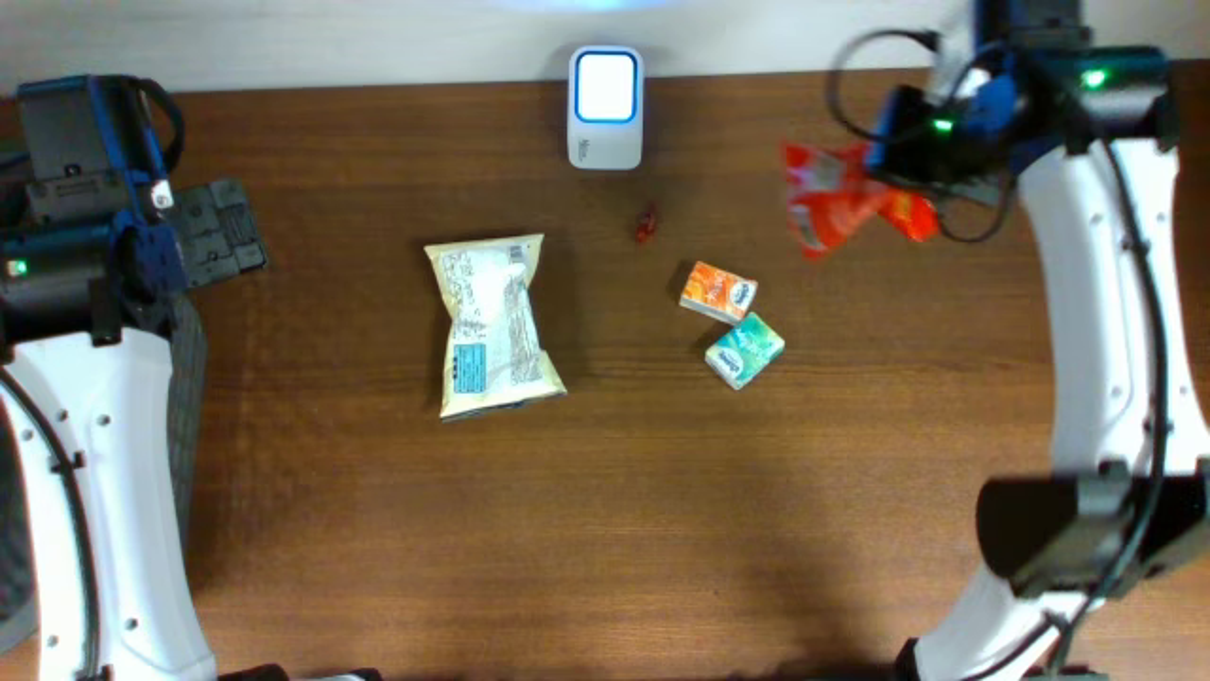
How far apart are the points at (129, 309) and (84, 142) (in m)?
0.107
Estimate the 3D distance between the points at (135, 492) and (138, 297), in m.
0.095
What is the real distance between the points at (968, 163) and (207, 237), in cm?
52.3
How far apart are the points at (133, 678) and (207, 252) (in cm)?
30.6
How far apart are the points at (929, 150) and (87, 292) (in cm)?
53.1
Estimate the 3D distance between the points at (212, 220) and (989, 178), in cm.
56.4
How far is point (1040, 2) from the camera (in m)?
0.517
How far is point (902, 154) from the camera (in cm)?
63.7
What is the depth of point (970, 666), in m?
0.607
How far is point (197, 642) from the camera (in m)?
0.416
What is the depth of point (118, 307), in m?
0.402
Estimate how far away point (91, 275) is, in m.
0.404
